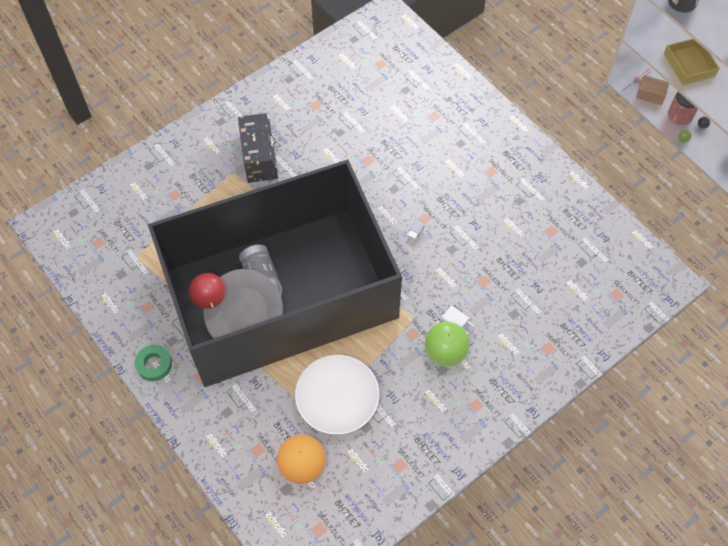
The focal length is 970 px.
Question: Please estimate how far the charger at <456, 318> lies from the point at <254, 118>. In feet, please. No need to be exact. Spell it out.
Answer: two feet

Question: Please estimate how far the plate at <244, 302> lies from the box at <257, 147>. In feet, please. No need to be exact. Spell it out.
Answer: one foot

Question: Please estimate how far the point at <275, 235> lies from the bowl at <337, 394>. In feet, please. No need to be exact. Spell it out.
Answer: one foot

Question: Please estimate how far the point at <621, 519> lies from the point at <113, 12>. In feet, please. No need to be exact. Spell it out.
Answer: eight feet

